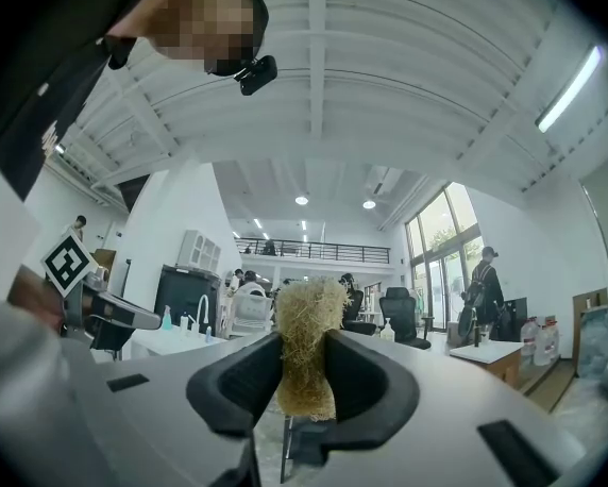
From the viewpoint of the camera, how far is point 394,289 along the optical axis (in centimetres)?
205.3

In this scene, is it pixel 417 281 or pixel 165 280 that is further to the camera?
pixel 417 281

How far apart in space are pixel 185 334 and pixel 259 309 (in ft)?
2.795

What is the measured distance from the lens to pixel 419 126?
125.2 cm

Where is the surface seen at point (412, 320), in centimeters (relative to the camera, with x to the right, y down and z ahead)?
(145.4, 101.7, 174.8)

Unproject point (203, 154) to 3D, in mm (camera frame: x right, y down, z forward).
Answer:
(-1236, -1106, 1663)

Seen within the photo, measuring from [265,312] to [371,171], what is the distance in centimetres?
532.2

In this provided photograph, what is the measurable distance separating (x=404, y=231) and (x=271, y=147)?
640.0 cm

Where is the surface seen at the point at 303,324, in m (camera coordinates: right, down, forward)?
(0.000, 0.050, 0.092)

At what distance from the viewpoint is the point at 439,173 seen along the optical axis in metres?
1.513

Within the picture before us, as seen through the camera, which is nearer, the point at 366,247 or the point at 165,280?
the point at 165,280

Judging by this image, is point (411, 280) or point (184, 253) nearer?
point (184, 253)

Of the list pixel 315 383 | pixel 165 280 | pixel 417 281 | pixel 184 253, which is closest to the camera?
pixel 315 383

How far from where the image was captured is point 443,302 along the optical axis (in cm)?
369.6

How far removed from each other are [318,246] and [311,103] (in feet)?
20.232

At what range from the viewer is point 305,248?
7.217 m

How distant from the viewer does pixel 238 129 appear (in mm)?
1554

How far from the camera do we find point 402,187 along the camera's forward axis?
5125 millimetres

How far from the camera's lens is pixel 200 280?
1.410 meters

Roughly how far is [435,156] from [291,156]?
66.68 inches

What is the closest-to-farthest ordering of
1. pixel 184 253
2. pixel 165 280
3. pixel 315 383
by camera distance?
1. pixel 315 383
2. pixel 165 280
3. pixel 184 253

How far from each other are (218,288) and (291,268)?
517.0cm

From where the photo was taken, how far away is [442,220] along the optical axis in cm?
412.1
